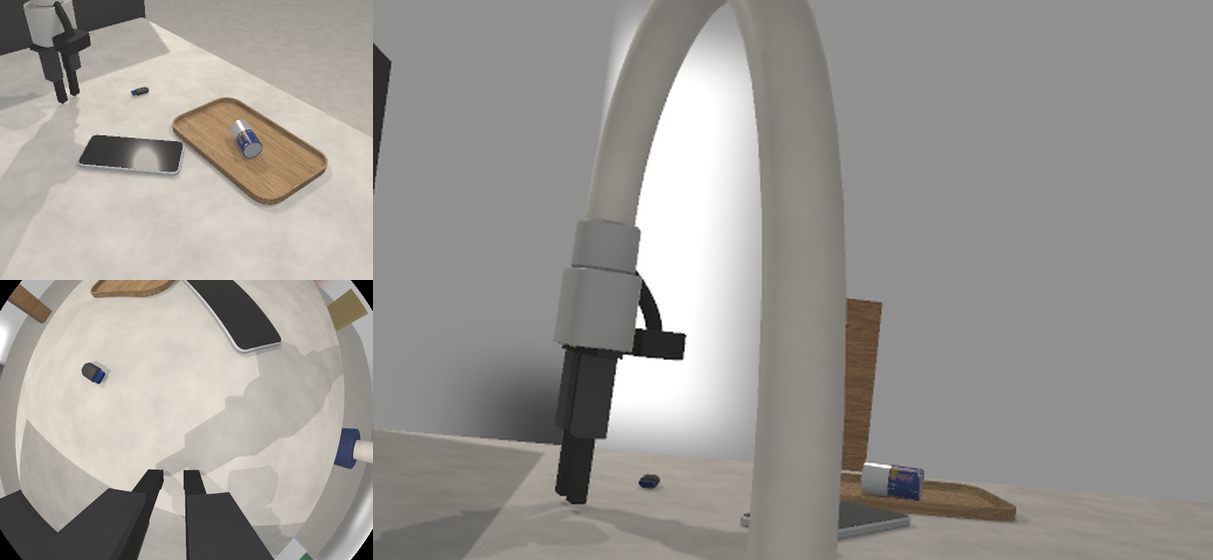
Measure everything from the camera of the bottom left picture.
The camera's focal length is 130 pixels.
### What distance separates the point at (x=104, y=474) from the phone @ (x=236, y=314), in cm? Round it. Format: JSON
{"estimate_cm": 24}

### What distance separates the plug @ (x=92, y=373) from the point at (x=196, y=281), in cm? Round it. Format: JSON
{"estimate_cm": 18}

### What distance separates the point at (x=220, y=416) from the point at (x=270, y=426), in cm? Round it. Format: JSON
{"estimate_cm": 6}

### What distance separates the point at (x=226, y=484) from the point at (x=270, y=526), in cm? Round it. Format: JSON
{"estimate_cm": 12}

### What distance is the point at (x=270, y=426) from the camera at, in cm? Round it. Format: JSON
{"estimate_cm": 13}

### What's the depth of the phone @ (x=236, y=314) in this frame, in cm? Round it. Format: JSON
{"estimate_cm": 12}

